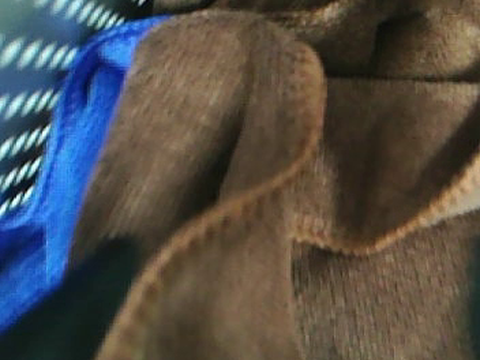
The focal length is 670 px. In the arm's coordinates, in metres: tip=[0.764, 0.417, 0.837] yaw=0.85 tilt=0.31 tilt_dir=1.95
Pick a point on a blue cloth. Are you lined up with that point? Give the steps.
Blue cloth: at (19, 267)
Where the gripper would land: (284, 247)
Gap right in the image ~ -0.054 m
Gap up in the image ~ -0.005 m
Image right, in the arm's axes = (cos(yaw), sin(yaw)) = (cos(0.85), sin(0.85)) = (0.660, 0.751)
Image up, in the arm's axes = (-sin(yaw), cos(yaw)) = (-0.751, 0.660)
Move = gap right * image right + gap up * image up = -0.054 * (0.660, 0.751) + (-0.005) * (-0.751, 0.660) = (-0.032, -0.044) m
New position = tip + move = (0.764, 0.417) + (-0.032, -0.044) = (0.732, 0.373) m
Distance to move = sqrt((-0.032)**2 + (-0.044)**2) = 0.054 m
Lined up (within 0.02 m)? 0.054 >= 0.02, so no
